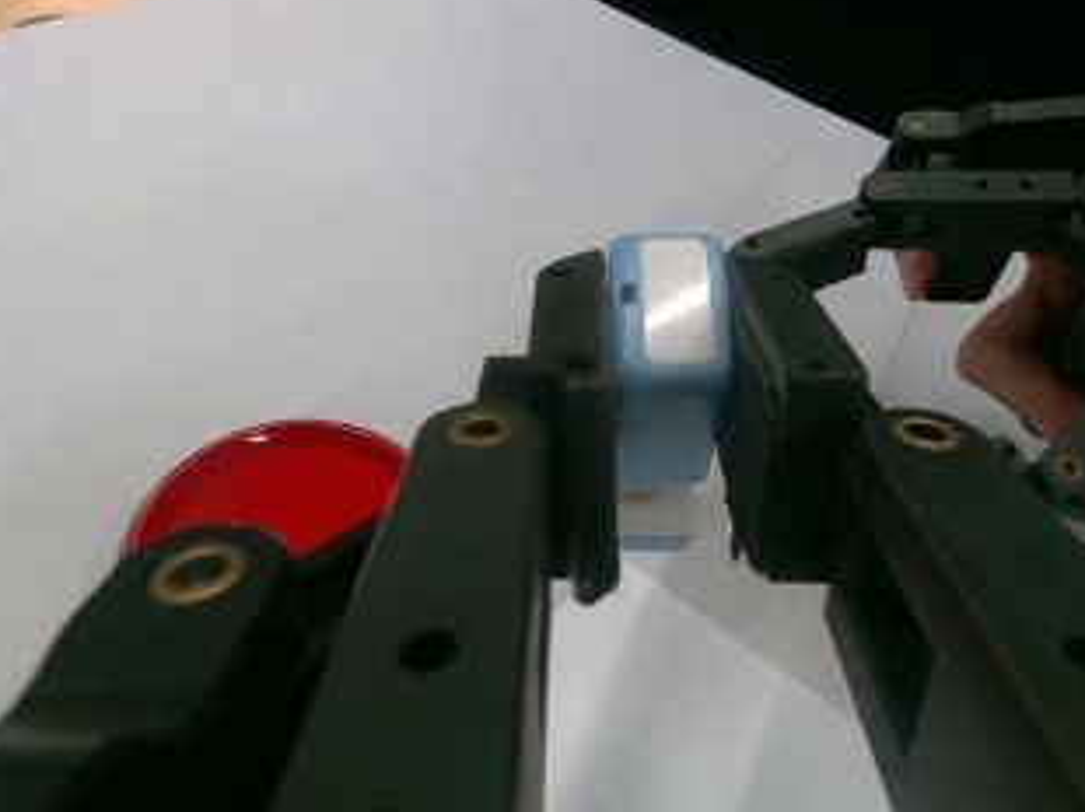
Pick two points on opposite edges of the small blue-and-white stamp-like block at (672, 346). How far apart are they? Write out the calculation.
Physical size ≈ 3.9 cm
Endpoints: (668, 234), (678, 489)
Apparent size = sqrt((678 - 668)^2 + (489 - 234)^2) = 255 px
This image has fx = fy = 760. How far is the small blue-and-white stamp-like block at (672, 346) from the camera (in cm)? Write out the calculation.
Depth = focal length * physical size / apparent size = 760 * 3.9 / 255 = 11.6 cm
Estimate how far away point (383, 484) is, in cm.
20.7
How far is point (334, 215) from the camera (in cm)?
29.2
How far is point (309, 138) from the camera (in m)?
0.32
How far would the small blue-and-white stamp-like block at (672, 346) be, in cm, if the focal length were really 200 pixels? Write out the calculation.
Depth = focal length * physical size / apparent size = 200 * 3.9 / 255 = 3.1 cm
